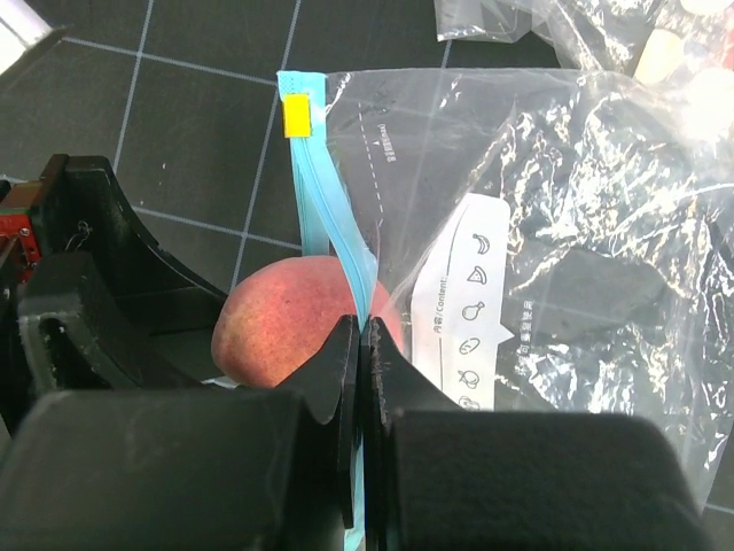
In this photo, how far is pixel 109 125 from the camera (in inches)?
12.60

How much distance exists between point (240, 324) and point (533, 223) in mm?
191

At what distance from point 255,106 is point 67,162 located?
0.18m

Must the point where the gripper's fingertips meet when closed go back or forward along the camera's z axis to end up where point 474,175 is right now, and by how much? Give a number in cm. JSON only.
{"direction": "forward", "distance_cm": 12.2}

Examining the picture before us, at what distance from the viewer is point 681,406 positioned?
0.938 ft

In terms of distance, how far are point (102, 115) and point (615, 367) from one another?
391 mm

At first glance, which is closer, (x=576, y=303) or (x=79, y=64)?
(x=576, y=303)

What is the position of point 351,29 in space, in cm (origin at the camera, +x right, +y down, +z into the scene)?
(-1.2, -17.0, 30.8)

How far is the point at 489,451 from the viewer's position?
3.2 centimetres

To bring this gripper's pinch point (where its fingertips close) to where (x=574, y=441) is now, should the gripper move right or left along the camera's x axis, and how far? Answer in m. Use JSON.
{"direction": "right", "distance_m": 0.018}

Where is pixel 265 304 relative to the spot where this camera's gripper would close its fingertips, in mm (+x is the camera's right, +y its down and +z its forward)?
(-33, -7, 9)

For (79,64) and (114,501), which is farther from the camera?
(79,64)

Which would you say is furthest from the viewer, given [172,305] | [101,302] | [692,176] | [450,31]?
[450,31]

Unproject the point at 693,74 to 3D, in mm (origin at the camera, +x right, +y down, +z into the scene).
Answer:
(193, -119, 264)

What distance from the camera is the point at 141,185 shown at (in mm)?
320

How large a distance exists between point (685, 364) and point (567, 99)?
183 mm

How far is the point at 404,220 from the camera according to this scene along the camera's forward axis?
0.27m

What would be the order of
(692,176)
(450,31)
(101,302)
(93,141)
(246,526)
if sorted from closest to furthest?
1. (246,526)
2. (101,302)
3. (692,176)
4. (450,31)
5. (93,141)

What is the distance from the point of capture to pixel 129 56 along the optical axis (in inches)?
12.51

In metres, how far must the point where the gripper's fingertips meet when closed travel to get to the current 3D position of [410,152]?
0.16

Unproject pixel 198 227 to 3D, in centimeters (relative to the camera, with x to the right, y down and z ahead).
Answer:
(-12.1, -3.3, 31.9)

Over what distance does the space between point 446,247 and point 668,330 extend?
155mm

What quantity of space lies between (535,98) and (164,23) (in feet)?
0.85

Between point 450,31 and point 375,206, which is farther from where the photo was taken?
point 450,31

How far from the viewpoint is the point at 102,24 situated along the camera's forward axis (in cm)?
31.8

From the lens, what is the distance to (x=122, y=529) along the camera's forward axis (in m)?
0.03

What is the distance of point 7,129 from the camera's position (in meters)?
0.32
